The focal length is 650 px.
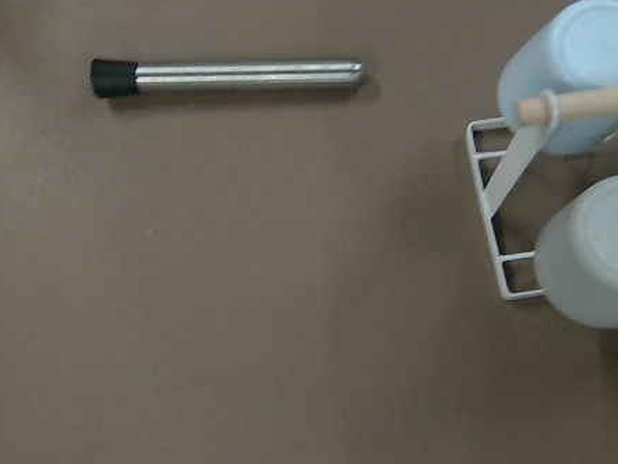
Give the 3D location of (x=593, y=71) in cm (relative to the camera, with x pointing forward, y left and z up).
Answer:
(31.7, -14.1, 8.0)

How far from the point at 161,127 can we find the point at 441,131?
0.211 metres

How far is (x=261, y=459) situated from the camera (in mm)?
428

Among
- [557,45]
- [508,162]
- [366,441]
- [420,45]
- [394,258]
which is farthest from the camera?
[420,45]

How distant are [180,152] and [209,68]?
0.220ft

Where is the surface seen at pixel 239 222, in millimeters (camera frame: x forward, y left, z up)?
(471, 50, 7)

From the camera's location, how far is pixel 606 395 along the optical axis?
1.380ft

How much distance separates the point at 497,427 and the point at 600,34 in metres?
0.249

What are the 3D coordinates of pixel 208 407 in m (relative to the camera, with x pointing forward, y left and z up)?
(0.439, 0.067, -0.118)

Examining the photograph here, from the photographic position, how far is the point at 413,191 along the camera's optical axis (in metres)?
0.466

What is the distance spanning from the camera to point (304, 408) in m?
0.434

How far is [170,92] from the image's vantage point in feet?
1.641

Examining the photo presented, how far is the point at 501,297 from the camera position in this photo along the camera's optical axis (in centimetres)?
44.2

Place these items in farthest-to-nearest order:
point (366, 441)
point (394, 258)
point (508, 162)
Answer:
point (394, 258), point (366, 441), point (508, 162)

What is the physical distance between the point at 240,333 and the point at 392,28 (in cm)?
26.0

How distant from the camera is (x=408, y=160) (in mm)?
472

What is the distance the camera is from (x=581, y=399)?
0.421 meters

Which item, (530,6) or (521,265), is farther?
(530,6)

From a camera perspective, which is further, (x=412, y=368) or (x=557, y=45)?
(x=412, y=368)

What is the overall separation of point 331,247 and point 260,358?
9.2cm

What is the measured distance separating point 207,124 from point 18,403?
0.775 ft

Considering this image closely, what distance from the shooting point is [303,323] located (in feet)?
1.471

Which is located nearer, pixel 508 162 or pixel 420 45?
pixel 508 162
